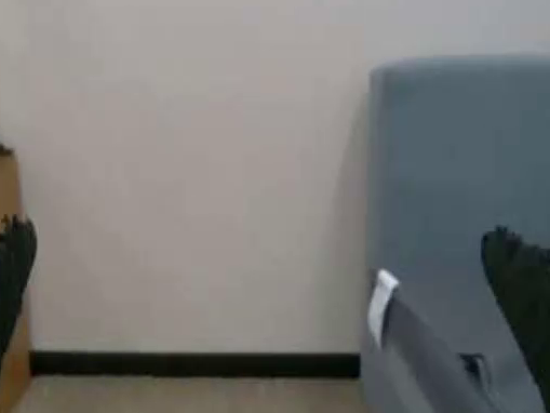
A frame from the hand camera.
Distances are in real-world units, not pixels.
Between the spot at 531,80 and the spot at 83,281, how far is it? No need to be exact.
1.0 m.
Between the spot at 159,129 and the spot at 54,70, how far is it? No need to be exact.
0.3 m.
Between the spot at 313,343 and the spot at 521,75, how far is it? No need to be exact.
0.6 m.
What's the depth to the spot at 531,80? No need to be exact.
1.1 m.
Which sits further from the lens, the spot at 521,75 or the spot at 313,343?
The spot at 313,343.
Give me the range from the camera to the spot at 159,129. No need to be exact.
1.2 m.
